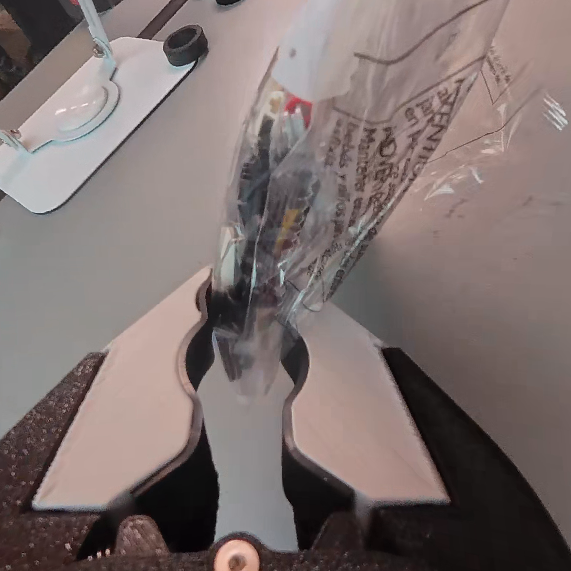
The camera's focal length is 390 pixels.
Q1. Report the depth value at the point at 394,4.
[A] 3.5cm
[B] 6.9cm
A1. B

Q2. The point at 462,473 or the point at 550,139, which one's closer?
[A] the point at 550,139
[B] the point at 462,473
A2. B

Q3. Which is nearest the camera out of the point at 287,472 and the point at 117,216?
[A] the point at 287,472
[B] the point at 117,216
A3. A

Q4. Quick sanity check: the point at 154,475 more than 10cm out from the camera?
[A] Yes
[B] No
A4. B

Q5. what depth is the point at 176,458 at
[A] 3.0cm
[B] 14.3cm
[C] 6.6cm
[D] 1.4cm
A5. C

